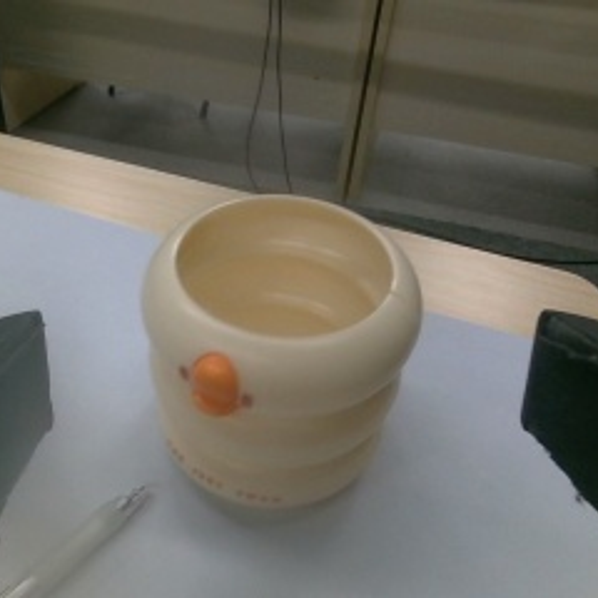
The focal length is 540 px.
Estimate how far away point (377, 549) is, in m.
0.214
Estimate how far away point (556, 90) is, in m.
1.194
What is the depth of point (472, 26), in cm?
117.1
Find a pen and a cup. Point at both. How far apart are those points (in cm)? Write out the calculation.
Pen: pixel (113, 514), depth: about 21.9 cm
Cup: pixel (285, 300), depth: about 23.7 cm
Difference in the image plane: about 11.2 cm
Depth difference = 23.7 - 21.9 = 1.8 cm
Distance = sqrt(difference in the image plane^2 + depth difference^2) = sqrt(11.2^2 + 1.8^2) = 11.3 cm
